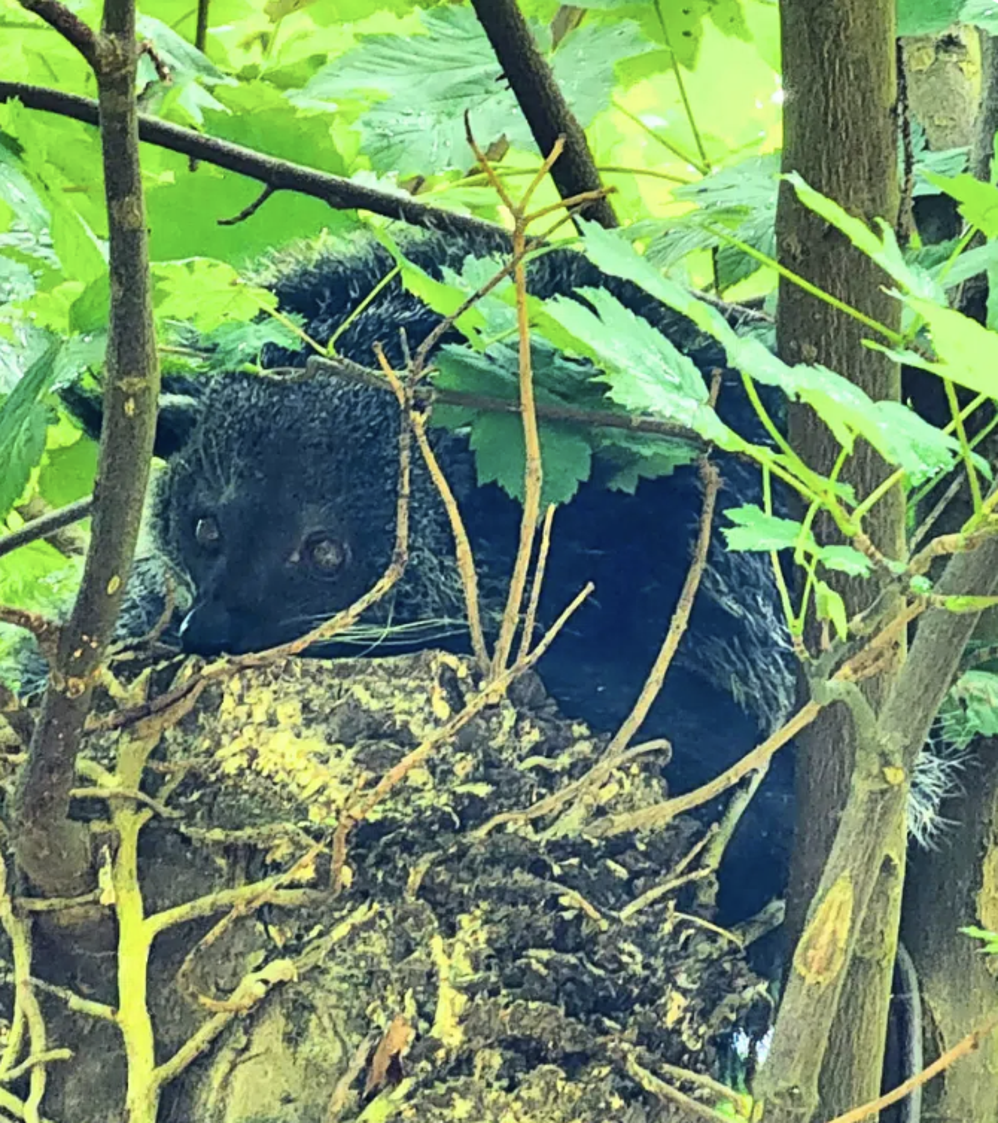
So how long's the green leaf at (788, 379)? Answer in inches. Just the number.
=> 5.7
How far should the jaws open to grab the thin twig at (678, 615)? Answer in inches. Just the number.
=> 0.3
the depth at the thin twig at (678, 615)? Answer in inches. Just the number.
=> 33.8
